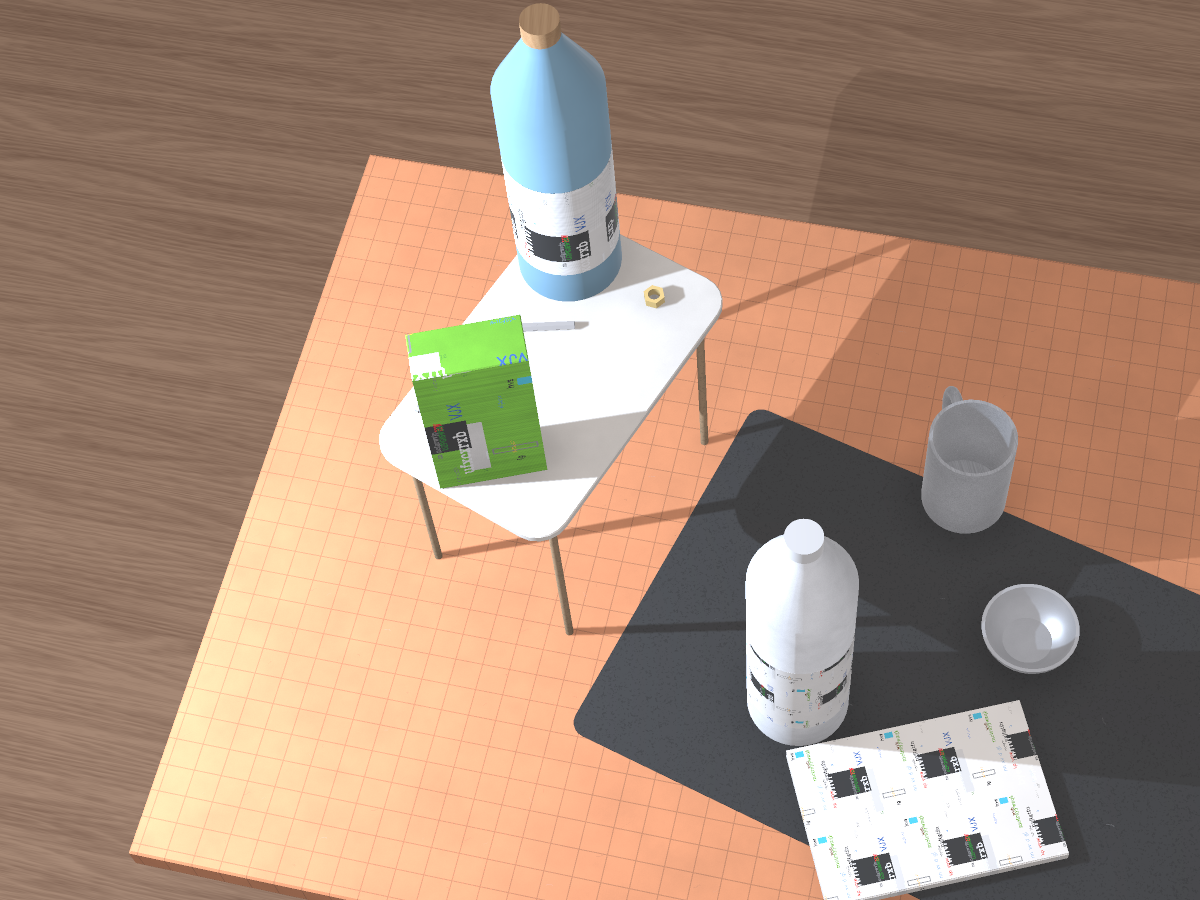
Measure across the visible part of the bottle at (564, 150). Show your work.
Actual size ≈ 8.6 cm
Endpoints: (501, 157), (611, 146)
Apparent size = sqrt((611 - 501)^2 + (157 - 146)^2) = 111 px
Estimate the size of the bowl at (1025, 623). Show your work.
Actual size ≈ 8.1 cm
Endpoints: (996, 594), (1063, 661)
Apparent size = sqrt((1063 - 996)^2 + (661 - 594)^2) = 95 px
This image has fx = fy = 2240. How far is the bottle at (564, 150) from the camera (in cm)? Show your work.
Depth = focal length * actual size / apparent size = 2240 * 8.6 / 111 = 173.5 cm
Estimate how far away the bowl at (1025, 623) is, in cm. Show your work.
Depth = focal length * actual size / apparent size = 2240 * 8.1 / 95 = 191.0 cm
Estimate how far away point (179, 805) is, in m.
1.93
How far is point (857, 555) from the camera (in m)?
2.01
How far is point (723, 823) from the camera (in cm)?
189.6
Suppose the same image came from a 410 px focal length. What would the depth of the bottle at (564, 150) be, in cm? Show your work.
Depth = focal length * actual size / apparent size = 410 * 8.6 / 111 = 31.8 cm
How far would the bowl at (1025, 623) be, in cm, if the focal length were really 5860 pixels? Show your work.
Depth = focal length * actual size / apparent size = 5860 * 8.1 / 95 = 499.6 cm
